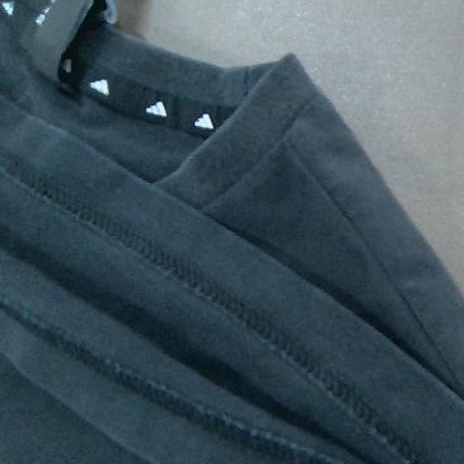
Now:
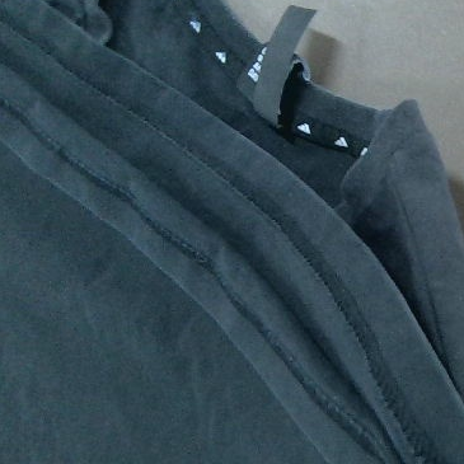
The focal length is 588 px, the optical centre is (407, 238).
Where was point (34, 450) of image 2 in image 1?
out of view
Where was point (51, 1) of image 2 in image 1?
out of view
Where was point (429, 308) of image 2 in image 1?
moved
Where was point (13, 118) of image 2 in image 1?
out of view
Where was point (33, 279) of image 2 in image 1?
out of view
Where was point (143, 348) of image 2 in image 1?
out of view
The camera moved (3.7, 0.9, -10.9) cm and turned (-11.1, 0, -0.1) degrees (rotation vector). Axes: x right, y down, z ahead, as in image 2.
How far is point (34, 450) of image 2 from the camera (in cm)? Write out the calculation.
Same point in image 1: out of view, so can't triangulate
Estimated depth: about 27.2 cm
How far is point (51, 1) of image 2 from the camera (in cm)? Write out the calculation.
Same point in image 1: out of view, so can't triangulate
Estimated depth: about 27.3 cm
